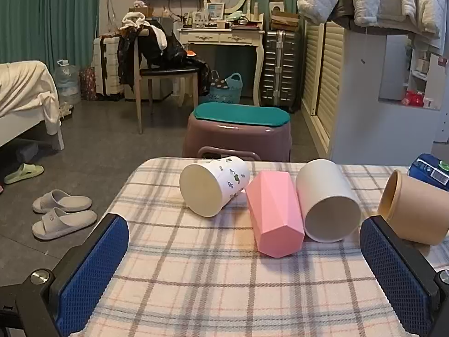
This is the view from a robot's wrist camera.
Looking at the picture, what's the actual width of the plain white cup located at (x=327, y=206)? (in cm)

6.5 centimetres

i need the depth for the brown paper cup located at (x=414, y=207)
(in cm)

27.9 centimetres

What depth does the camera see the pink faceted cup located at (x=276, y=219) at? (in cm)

28.6 centimetres

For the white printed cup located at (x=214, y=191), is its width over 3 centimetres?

yes

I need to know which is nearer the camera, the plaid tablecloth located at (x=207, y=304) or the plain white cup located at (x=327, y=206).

the plaid tablecloth

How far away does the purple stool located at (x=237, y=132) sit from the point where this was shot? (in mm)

821 millimetres

